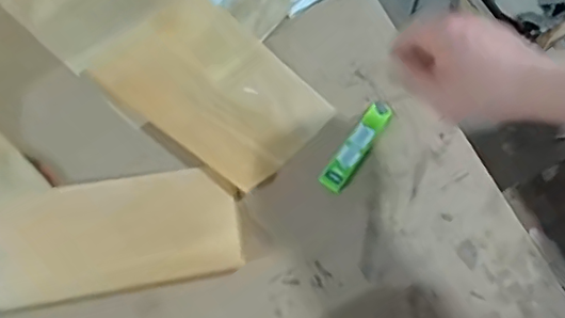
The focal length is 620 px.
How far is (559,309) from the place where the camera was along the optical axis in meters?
0.58

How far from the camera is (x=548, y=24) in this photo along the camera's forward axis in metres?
0.67

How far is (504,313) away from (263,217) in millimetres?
260

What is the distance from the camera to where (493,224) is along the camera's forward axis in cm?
61.5

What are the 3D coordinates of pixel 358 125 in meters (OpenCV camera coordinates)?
(0.084, -0.036, 0.660)

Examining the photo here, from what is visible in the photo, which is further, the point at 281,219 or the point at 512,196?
the point at 512,196

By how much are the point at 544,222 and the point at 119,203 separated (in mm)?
562

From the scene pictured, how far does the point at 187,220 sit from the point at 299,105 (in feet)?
0.57

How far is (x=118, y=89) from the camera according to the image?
2.368 feet

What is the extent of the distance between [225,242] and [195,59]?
21.8cm

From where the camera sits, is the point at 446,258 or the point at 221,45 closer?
the point at 446,258

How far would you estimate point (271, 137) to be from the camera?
2.217 ft

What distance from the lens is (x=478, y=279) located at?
595mm

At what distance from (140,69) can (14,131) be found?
0.481ft

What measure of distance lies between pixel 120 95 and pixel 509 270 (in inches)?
18.16

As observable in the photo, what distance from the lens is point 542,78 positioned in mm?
426

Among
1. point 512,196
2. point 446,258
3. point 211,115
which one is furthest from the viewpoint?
point 512,196

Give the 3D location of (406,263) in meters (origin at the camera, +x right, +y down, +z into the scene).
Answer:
(0.127, 0.106, 0.612)

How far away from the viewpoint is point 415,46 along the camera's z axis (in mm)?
526

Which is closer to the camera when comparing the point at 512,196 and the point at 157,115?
the point at 157,115

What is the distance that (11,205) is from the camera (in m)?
0.66

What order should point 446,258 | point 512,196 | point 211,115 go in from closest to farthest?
point 446,258 → point 211,115 → point 512,196

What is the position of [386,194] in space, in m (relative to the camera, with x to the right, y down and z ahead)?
(0.112, 0.038, 0.646)
